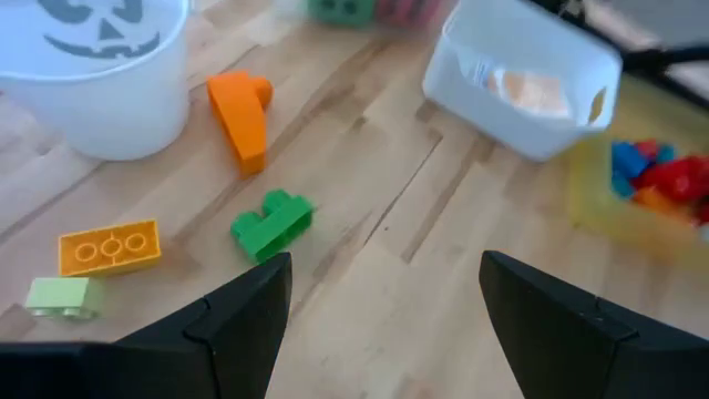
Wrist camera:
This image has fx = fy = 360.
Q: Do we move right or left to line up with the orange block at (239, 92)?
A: For the orange block at (239, 92), it's left.
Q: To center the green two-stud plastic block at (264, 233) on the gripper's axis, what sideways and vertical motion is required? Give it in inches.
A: To line the gripper up with the green two-stud plastic block at (264, 233) in its own frame, it should move 3.3 inches left and 2.5 inches down.
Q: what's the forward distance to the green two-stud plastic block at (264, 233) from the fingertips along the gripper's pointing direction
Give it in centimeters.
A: Looks like 16.2 centimeters.
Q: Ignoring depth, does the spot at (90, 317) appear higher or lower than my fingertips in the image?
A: In the image, the spot at (90, 317) appears lower than the fingertips.
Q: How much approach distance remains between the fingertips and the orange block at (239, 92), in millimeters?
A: Estimated 252 millimeters.
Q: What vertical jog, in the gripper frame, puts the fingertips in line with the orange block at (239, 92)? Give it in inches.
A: The up/down move of the end effector in its own frame that lines it up with the orange block at (239, 92) is 1.5 inches up.
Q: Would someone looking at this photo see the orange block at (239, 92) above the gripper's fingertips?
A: Yes.
